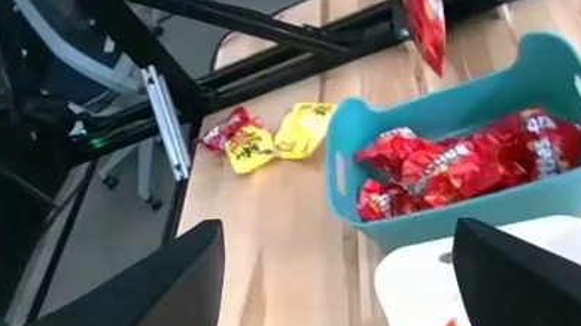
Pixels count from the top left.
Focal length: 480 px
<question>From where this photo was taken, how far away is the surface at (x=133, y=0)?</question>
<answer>56.2 cm</answer>
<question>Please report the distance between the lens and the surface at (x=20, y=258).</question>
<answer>228.6 cm</answer>
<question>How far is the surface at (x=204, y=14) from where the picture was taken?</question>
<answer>57.6 cm</answer>
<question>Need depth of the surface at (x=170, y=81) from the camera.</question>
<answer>65.5 cm</answer>
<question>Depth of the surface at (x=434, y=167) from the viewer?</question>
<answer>38.0 cm</answer>
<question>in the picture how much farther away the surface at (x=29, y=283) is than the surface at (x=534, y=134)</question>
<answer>182.2 cm</answer>
